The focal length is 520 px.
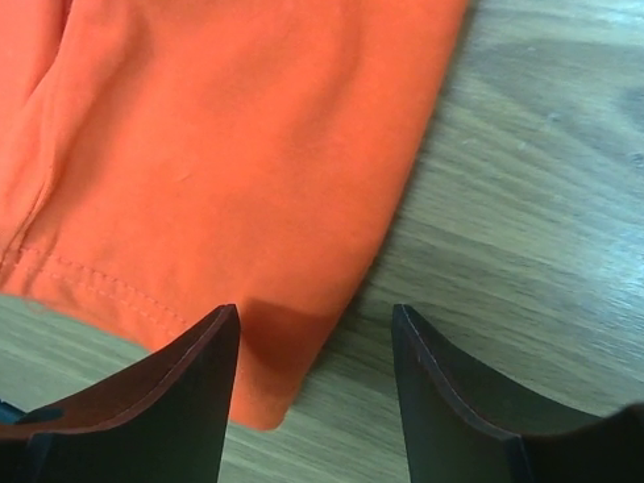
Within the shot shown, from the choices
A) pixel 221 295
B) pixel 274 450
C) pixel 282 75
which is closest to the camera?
pixel 282 75

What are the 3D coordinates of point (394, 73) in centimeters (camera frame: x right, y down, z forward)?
(1.8, -4.1, 12.6)

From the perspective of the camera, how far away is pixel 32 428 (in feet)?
0.213

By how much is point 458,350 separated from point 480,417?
36mm

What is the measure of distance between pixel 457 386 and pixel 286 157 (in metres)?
0.080

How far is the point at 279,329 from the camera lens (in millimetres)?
156

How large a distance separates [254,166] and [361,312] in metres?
0.053

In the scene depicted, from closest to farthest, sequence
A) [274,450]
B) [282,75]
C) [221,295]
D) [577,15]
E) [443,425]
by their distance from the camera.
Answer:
[443,425]
[577,15]
[282,75]
[221,295]
[274,450]

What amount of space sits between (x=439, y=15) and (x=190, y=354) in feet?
0.307

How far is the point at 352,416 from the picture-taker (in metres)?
0.169

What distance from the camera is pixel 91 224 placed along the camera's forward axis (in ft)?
0.544

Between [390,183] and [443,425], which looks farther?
[390,183]

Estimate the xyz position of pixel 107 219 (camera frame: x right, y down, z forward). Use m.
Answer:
(-0.068, -0.007, 0.164)

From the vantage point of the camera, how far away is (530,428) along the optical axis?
0.205ft

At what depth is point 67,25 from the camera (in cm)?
14.4

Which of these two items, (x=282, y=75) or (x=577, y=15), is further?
(x=282, y=75)

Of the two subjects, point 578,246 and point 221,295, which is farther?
point 221,295

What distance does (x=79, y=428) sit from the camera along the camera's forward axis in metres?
0.065

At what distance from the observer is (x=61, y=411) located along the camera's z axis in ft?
0.253

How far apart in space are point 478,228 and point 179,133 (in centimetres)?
8.8

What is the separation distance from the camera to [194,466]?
0.101 metres

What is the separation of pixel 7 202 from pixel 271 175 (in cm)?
9.2

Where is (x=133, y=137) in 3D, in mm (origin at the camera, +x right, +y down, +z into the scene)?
(-55, -31, 154)
